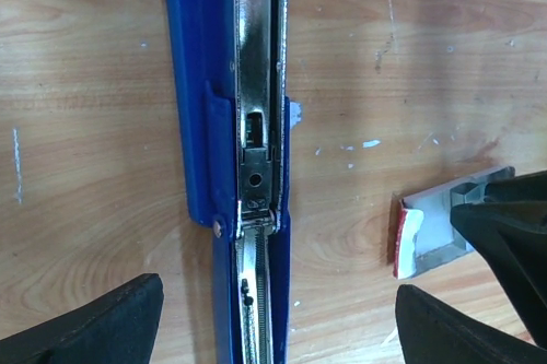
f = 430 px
Please say distance from gripper finger tip until the blue stapler at (227, 15).
Options: 2.0 inches | 3.4 inches
3.4 inches

